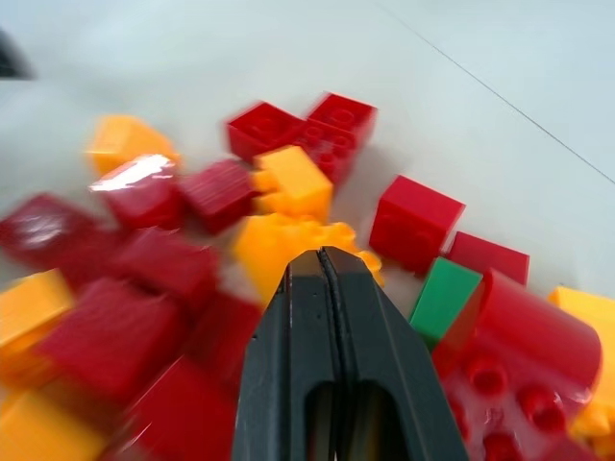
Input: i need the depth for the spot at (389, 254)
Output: The depth of the spot at (389, 254) is 161 mm.
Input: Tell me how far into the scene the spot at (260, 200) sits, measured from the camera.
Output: From the viewpoint of this photo, the spot at (260, 200) is 158 mm away.
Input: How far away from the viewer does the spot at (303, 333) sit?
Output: The z-distance from the camera to the spot at (303, 333) is 63 mm.
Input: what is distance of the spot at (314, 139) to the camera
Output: Seen from the camera, the spot at (314, 139) lies at a depth of 176 mm.
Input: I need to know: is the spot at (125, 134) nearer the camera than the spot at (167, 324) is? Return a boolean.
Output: false
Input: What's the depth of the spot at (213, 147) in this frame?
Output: The distance from the camera to the spot at (213, 147) is 200 mm.
